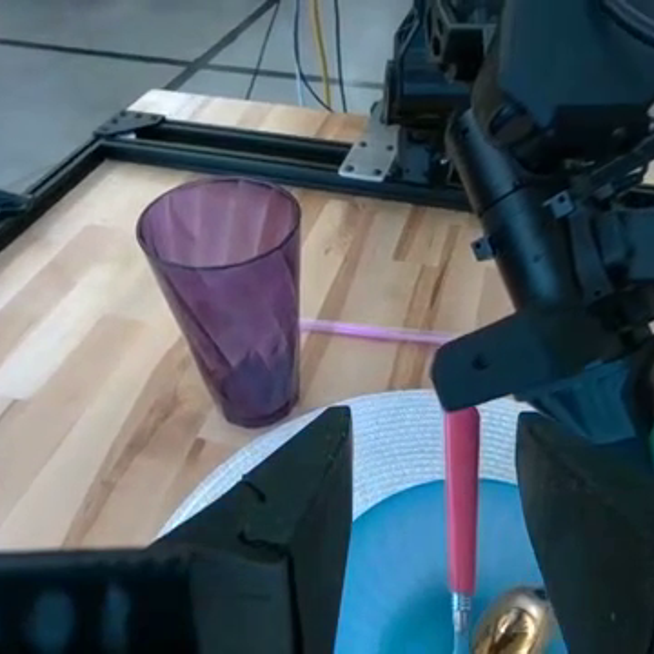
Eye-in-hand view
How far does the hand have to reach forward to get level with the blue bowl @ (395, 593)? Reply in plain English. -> The fingertips would draw even with the blue bowl @ (395, 593) after a forward move of 15.5 cm.
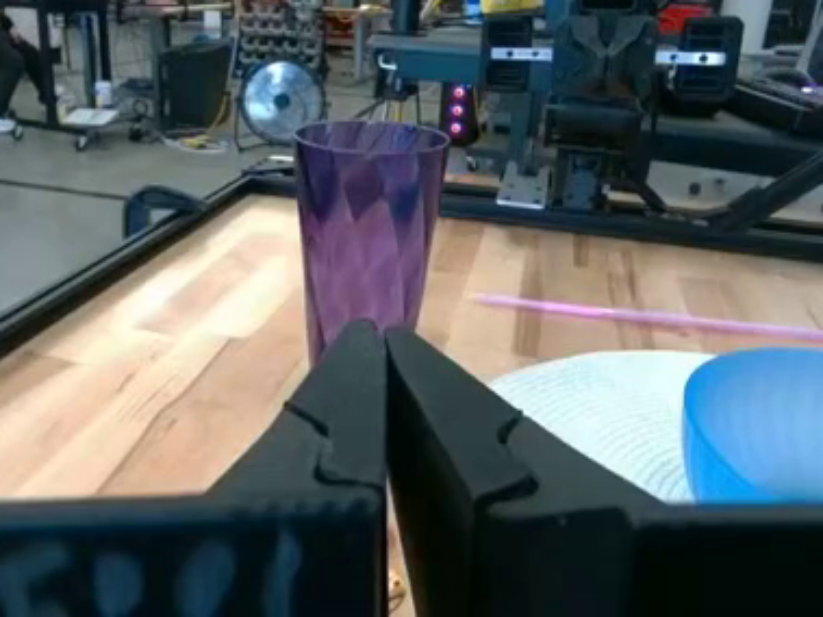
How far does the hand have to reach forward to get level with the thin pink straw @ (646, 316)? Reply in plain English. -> The fingertips would draw even with the thin pink straw @ (646, 316) after a forward move of 26.5 cm.
